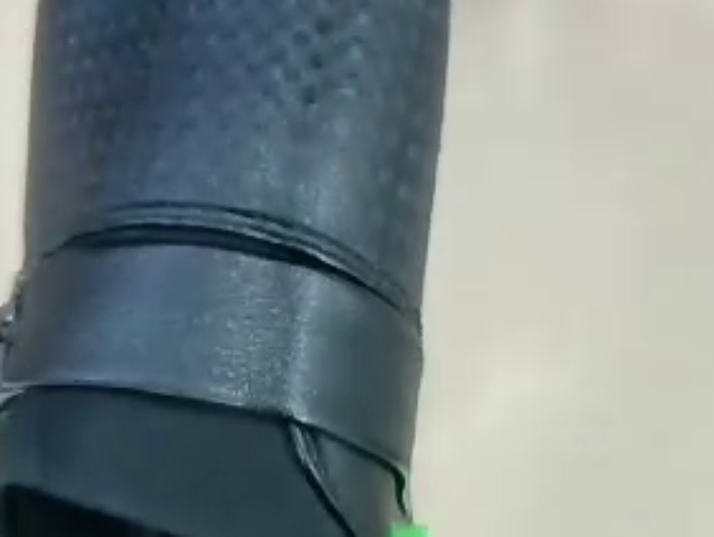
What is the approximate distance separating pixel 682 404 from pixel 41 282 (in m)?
0.316

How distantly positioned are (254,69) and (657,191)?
264mm

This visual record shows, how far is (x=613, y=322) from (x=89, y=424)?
11.42 inches

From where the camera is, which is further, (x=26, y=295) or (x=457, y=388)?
(x=457, y=388)

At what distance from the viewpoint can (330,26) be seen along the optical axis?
0.128 metres

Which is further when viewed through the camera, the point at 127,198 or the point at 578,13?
the point at 578,13

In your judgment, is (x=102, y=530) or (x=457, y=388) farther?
(x=457, y=388)

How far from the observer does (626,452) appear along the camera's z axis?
0.384 meters

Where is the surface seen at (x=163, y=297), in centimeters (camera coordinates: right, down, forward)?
(-2.5, 0.4, 11.8)

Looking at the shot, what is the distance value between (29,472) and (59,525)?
2.2 cm

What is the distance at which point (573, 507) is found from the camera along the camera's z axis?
0.393 m

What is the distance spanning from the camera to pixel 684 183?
1.151 feet

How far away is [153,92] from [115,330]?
0.034 metres

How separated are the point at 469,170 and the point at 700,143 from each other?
9.4 centimetres

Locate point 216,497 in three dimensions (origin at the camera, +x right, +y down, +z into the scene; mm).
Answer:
(-18, 29, 112)

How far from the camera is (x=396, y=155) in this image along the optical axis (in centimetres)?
13.2

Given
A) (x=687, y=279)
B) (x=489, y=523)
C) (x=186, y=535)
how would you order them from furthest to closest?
(x=489, y=523) → (x=687, y=279) → (x=186, y=535)

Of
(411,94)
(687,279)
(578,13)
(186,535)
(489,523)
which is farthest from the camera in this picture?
(489,523)

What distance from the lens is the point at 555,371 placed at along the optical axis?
0.375 meters

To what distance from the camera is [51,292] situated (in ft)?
0.409

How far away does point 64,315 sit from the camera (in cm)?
12.2

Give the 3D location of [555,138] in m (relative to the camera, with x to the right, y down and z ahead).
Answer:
(0.077, -0.051, 0.349)

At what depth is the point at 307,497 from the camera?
113 millimetres
